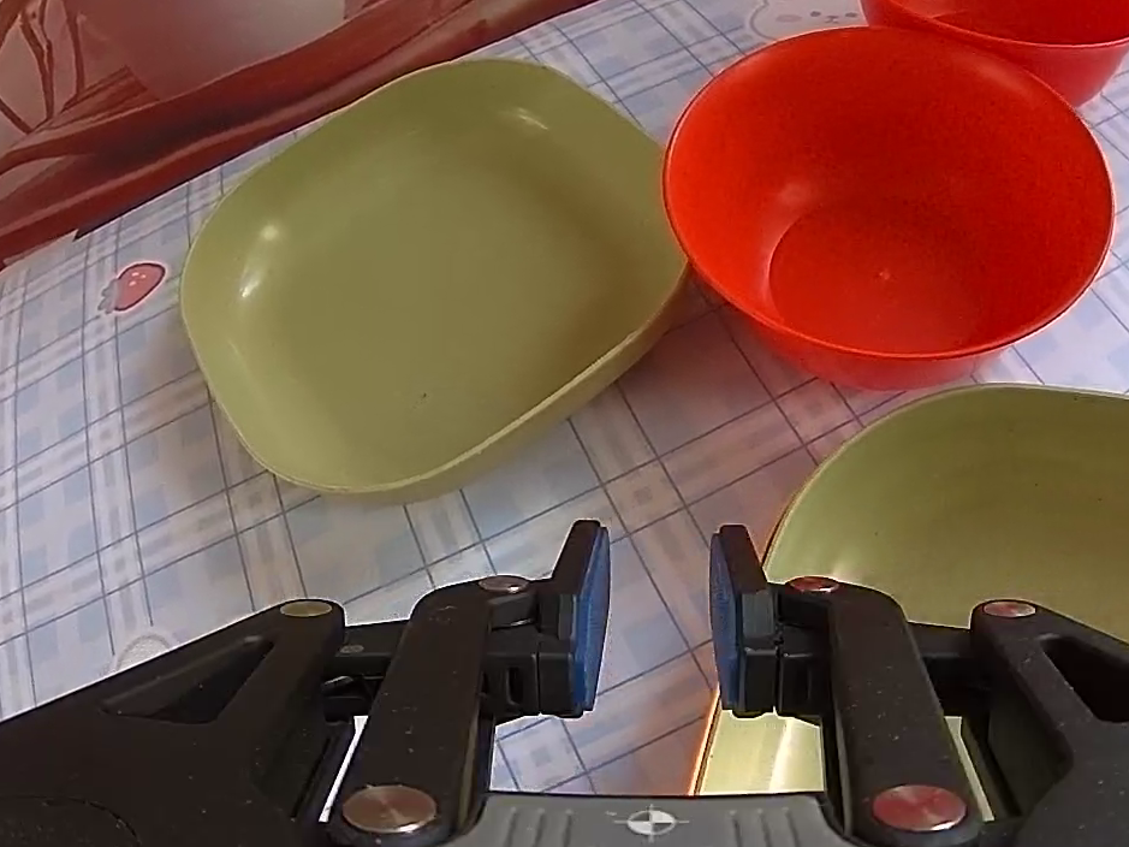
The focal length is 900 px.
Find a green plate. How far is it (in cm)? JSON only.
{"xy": [459, 258], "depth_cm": 27.2}
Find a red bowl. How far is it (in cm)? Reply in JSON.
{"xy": [899, 203], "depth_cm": 25.8}
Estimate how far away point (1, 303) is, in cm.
30.6
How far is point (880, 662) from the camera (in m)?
0.082
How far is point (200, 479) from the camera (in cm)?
24.1
